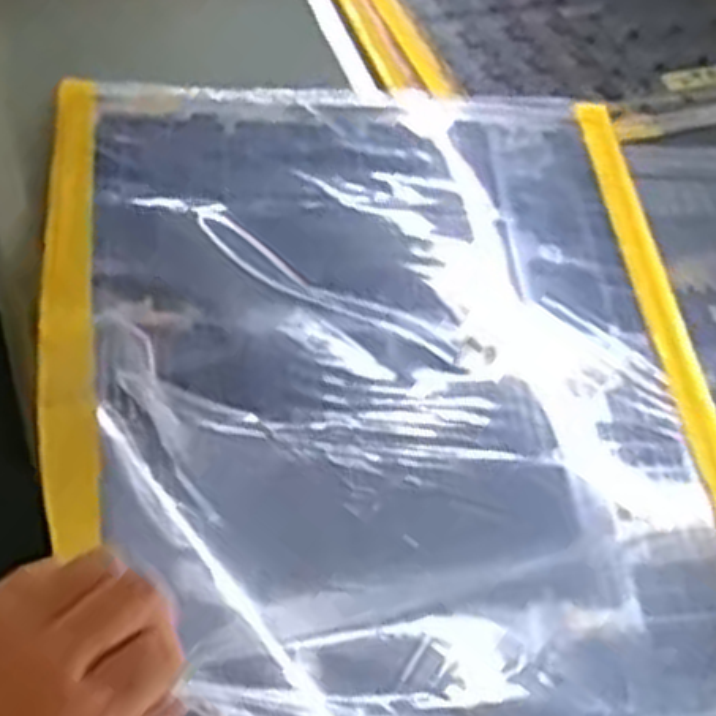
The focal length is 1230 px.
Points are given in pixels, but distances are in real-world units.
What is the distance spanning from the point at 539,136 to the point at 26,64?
1.401ft

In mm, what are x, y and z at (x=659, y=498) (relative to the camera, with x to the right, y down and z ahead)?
(185, 86, 795)

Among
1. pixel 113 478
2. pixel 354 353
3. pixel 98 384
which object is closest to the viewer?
pixel 113 478

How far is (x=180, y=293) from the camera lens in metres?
0.837

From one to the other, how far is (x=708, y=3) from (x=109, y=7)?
54.4cm

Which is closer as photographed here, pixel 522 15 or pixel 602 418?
pixel 602 418

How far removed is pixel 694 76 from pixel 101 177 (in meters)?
0.527

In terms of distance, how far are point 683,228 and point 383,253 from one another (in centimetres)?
24.0

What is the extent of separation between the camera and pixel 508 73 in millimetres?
1050

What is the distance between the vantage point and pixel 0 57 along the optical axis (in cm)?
97.9

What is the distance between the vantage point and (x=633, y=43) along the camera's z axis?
43.20 inches

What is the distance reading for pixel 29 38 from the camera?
99.6 cm

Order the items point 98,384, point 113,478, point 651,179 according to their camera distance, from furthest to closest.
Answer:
point 651,179, point 98,384, point 113,478

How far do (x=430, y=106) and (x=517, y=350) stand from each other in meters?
0.249

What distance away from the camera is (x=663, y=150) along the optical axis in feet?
3.337

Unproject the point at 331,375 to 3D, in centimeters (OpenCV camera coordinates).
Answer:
(-1.8, 1.1, 81.0)

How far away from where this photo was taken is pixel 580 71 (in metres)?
1.068

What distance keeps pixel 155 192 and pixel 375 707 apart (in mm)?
464

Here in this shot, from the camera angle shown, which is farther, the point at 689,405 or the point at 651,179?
the point at 651,179

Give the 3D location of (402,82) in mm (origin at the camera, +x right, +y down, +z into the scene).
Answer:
(37, -232, 1027)

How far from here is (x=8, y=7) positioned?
100.0 centimetres

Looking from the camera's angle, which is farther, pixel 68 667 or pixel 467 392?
pixel 467 392

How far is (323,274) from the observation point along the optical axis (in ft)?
2.860
